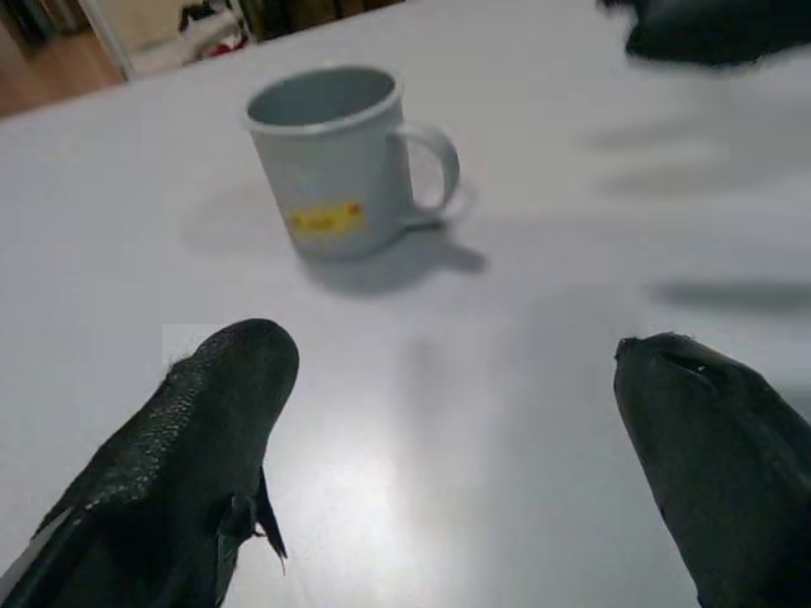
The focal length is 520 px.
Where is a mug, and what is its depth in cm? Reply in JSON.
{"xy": [331, 133], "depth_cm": 23.7}
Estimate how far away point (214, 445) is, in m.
0.068
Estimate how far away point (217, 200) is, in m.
0.337
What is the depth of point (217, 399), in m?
0.072
